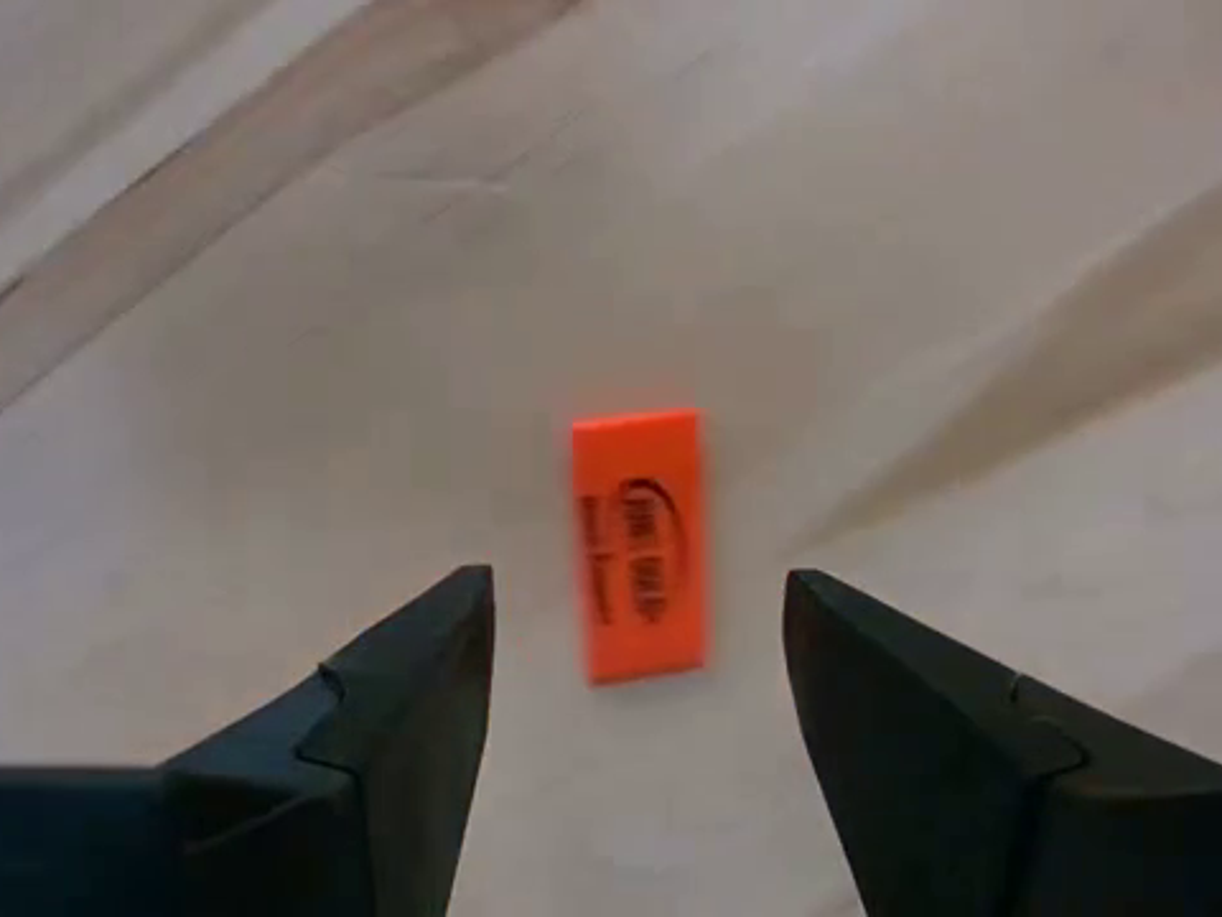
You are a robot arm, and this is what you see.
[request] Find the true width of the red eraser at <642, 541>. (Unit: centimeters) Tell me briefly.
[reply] The red eraser at <642, 541> measures 2.2 cm across.
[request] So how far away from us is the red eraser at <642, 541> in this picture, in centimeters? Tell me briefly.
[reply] In this image, the depth of the red eraser at <642, 541> is roughly 14.4 cm.
